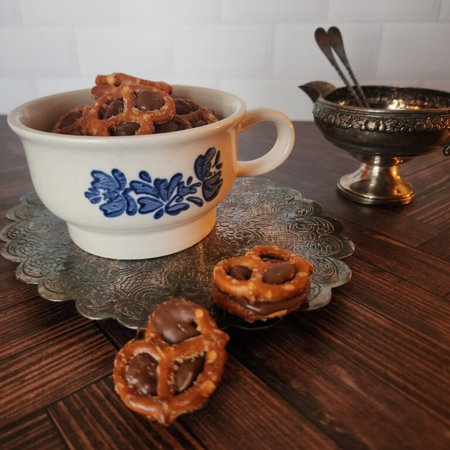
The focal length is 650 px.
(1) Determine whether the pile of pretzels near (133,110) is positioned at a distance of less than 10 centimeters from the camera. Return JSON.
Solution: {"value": false}
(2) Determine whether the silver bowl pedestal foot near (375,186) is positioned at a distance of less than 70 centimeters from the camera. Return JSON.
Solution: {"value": true}
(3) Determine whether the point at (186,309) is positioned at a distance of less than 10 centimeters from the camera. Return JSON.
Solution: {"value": false}
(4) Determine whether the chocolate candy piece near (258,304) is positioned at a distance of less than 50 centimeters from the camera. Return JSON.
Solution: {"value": true}
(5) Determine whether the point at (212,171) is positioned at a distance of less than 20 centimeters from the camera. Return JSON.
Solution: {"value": false}
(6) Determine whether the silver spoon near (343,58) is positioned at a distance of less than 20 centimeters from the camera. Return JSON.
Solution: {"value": false}
